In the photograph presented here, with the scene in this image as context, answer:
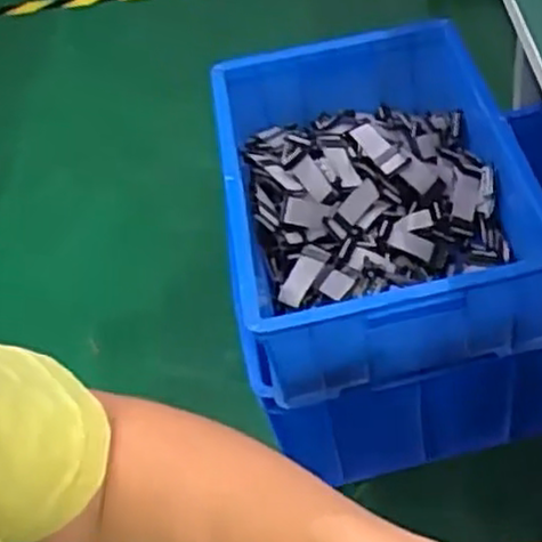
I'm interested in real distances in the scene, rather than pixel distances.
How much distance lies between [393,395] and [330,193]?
27.7 centimetres

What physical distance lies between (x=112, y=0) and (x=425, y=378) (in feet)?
5.867

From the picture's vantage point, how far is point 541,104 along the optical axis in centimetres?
115.4

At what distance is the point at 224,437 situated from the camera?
44.6 cm

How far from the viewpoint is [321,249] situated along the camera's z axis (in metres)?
1.011

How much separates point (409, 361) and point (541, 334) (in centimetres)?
16.3

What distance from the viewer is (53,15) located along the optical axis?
2.367 metres

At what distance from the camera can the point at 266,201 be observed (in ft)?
3.411

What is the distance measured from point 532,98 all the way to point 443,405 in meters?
0.481

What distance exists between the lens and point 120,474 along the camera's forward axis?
1.439 ft

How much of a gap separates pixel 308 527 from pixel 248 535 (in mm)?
35

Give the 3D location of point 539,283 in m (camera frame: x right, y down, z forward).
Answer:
(0.288, 0.013, 0.829)

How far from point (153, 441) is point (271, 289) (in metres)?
0.574

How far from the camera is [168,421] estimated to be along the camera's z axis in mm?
458

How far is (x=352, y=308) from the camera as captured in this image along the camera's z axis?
0.818m

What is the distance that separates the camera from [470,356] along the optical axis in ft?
3.103

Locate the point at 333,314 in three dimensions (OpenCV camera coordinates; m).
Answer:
(0.067, 0.044, 0.825)

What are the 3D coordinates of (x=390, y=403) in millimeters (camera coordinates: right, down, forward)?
(161, 174, 1056)
